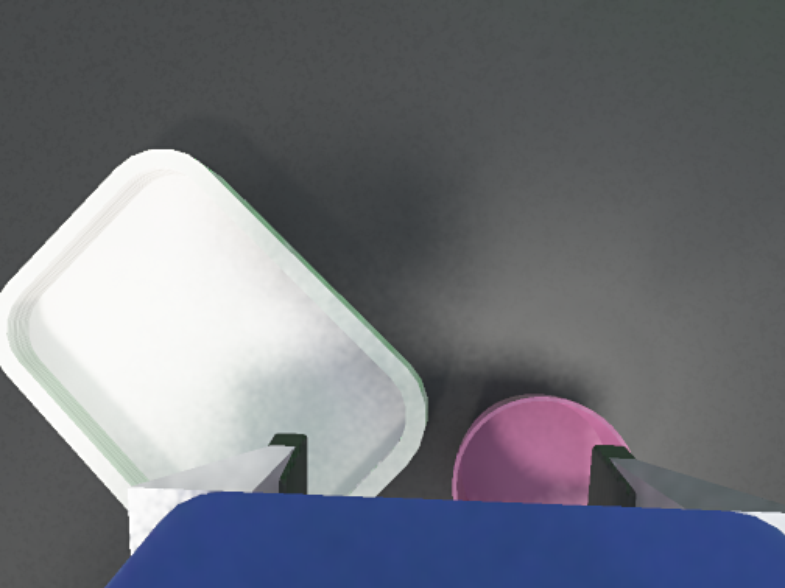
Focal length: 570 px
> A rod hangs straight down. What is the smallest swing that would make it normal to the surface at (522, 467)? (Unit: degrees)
0 deg
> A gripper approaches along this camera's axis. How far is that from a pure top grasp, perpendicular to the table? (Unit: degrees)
7 deg
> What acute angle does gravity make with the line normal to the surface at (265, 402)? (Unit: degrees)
0 deg
